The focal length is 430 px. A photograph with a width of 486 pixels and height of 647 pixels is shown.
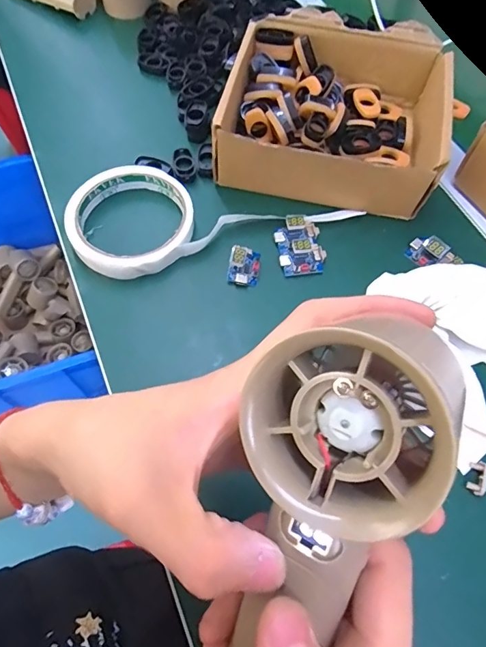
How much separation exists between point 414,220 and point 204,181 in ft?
0.563

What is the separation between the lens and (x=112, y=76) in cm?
47.2

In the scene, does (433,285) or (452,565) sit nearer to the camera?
(452,565)

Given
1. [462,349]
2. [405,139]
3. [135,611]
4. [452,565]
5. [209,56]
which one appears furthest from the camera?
[209,56]

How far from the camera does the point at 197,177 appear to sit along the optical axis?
35.6 centimetres

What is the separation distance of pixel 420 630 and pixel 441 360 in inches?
6.61

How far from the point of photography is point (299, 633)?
0.129 meters

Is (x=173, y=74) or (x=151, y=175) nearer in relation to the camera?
(x=151, y=175)

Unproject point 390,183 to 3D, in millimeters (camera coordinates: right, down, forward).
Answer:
(107, -101, 312)

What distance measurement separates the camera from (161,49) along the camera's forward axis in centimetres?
42.1

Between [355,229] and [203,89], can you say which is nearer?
[355,229]

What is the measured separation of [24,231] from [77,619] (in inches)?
36.94

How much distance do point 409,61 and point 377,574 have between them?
0.389 meters

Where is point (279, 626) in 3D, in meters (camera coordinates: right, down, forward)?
(0.011, 0.090, 0.129)

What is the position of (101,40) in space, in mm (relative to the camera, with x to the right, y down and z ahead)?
(-149, -297, 455)

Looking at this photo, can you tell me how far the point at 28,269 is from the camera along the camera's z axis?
94.3 cm

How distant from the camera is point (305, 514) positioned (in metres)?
0.120

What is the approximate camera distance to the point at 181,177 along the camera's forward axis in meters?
0.351

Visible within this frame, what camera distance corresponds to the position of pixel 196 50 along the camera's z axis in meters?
0.411

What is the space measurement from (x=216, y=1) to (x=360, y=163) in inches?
11.21

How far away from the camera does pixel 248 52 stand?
0.349 metres

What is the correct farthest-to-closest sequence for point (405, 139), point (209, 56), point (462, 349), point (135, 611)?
1. point (209, 56)
2. point (405, 139)
3. point (135, 611)
4. point (462, 349)

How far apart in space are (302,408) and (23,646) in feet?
1.035
